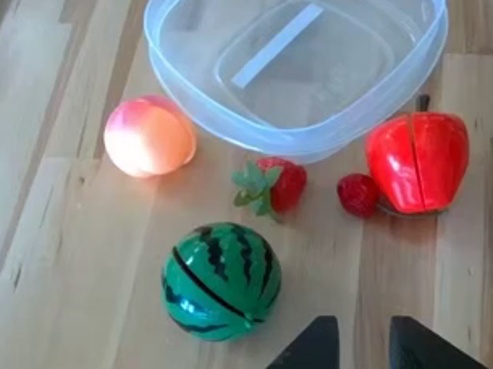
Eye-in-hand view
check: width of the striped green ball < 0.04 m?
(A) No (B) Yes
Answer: (A)
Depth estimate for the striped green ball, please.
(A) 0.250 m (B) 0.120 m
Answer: (A)
